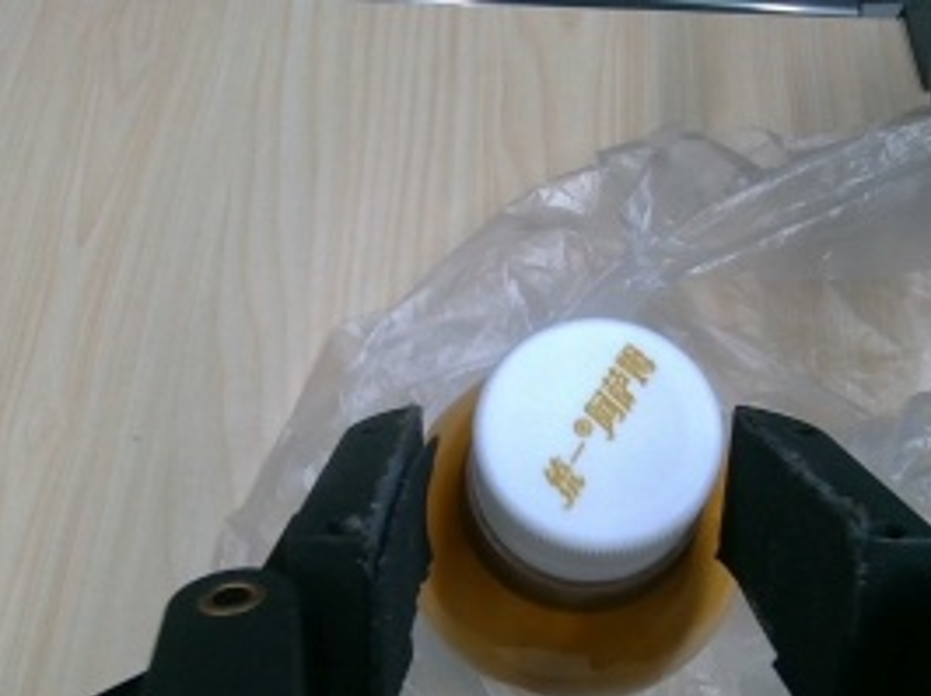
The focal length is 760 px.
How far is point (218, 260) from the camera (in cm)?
29.1
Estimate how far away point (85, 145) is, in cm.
31.2
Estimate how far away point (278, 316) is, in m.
0.282
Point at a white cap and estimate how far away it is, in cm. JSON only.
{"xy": [596, 456], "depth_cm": 7.6}
